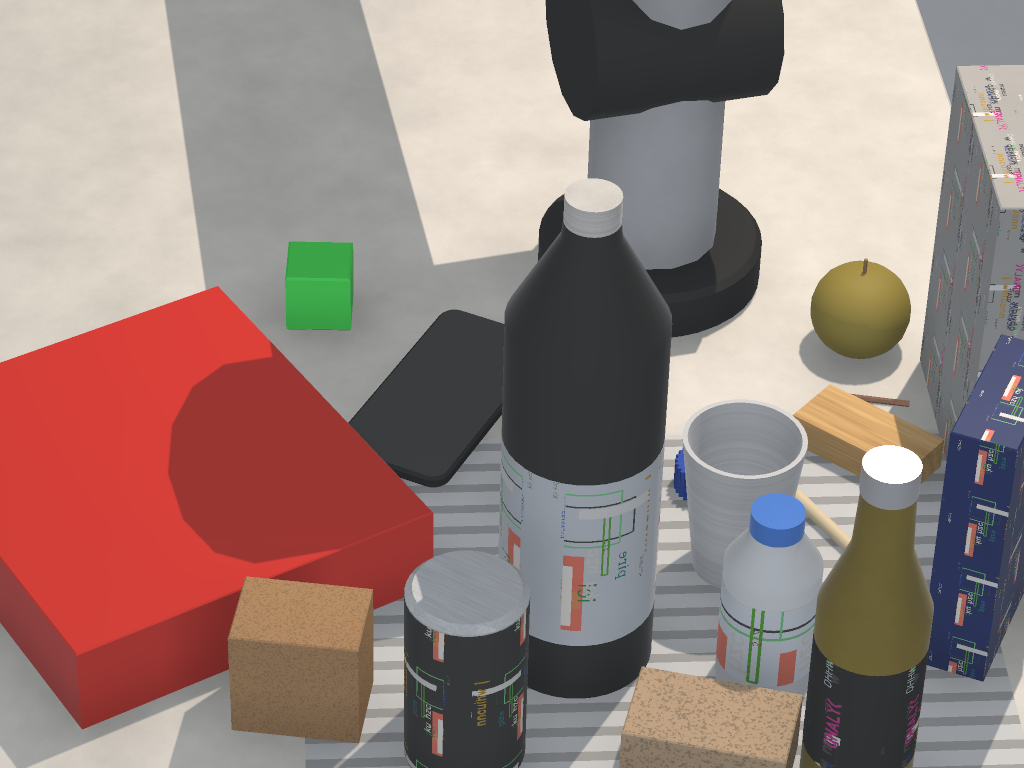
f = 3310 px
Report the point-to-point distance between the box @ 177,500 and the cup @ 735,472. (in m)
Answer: 0.32
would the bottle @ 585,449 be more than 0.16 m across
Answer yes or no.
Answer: no
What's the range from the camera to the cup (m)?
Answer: 1.93
